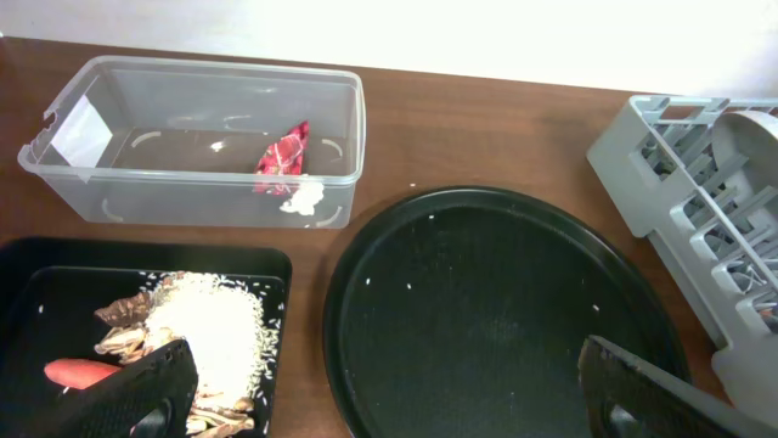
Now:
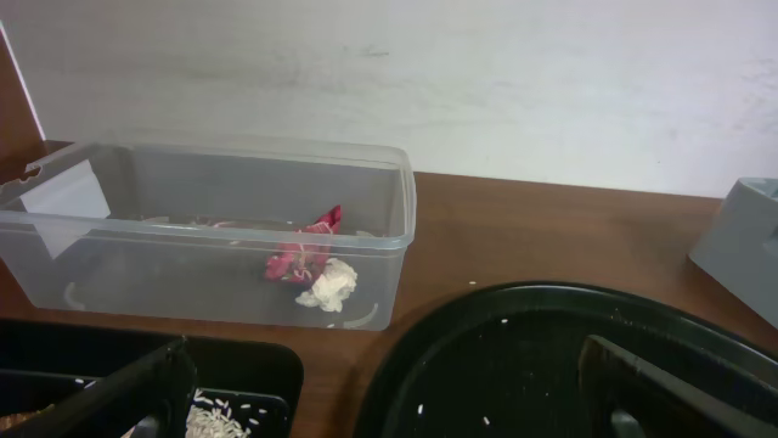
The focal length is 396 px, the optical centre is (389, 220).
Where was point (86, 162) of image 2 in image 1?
[83, 96]
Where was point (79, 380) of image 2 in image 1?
[142, 272]
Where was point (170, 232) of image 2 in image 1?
[185, 177]
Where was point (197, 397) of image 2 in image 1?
[223, 280]
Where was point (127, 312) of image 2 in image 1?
[155, 222]
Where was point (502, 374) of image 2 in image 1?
[424, 255]
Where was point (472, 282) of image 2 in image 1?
[412, 185]
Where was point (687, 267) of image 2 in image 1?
[582, 164]
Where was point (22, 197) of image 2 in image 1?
[52, 142]
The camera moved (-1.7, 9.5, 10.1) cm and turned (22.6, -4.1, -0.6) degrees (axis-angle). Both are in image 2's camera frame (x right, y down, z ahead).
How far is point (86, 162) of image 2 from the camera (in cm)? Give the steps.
Match in image 1: (83, 96)
Lens distortion: small
Without the rotation = (83, 96) rotated by (-22.6, 4.1, 0.6) degrees = (138, 255)
Parallax in y = 255 - 162 = 93 px
Pixels from centre = 255 - 220 = 35 px
Depth = (focal length × move down - pixels from centre × move ahead) / parallax = (396 × 9.5 - 35 × 10.1) / 93 = (3762 - 353.5) / 93 = 3408.5 / 93 = 36.7 cm
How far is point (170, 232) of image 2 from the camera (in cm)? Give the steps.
Match in image 1: (185, 177)
Lens distortion: small
Without the rotation = (185, 177) rotated by (-22.6, 4.1, 0.6) degrees = (213, 333)
Parallax in y = 333 - 232 = 101 px
Pixels from centre = 333 - 220 = 113 px
Depth = (focal length × move down - pixels from centre × move ahead) / parallax = (396 × 9.5 - 113 × 10.1) / 101 = (3762 - 1141.3) / 101 = 2620.7 / 101 = 25.9 cm
